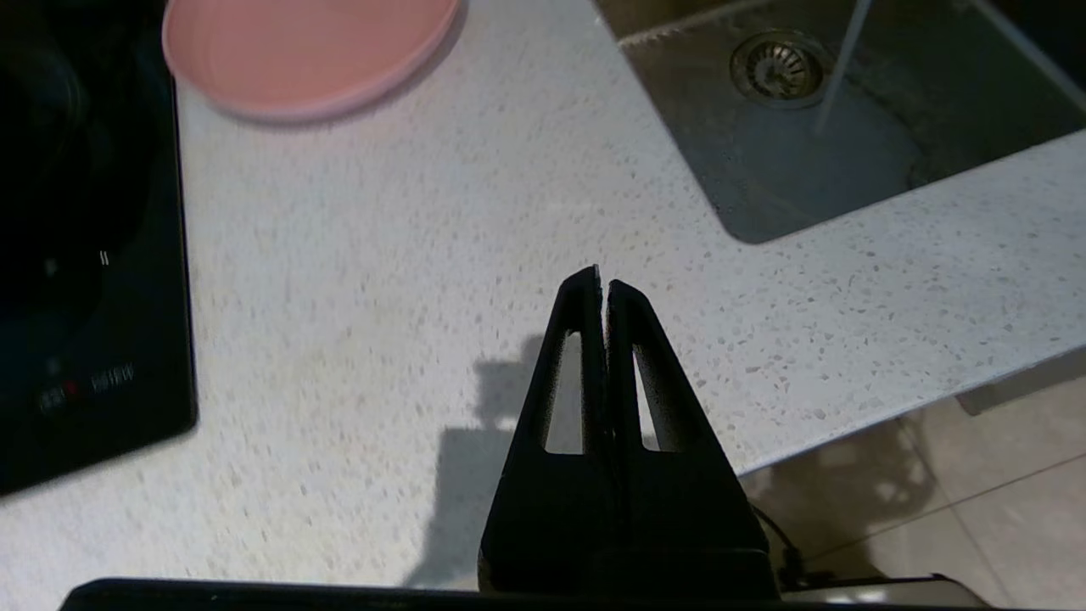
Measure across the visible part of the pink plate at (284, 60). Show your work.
Actual size ≈ 15.8 cm
Edges: (166, 60), (425, 60)
Apparent size = 425 - 166 = 259 px
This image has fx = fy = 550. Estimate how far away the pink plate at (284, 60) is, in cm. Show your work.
Distance from the camera = focal length × actual size / apparent size = 550 × 15.8 / 259 = 33.6 cm
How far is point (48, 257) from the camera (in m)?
0.316
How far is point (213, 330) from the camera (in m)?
0.298
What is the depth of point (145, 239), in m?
0.318
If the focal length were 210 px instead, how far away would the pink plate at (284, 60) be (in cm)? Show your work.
Distance from the camera = focal length × actual size / apparent size = 210 × 15.8 / 259 = 12.8 cm
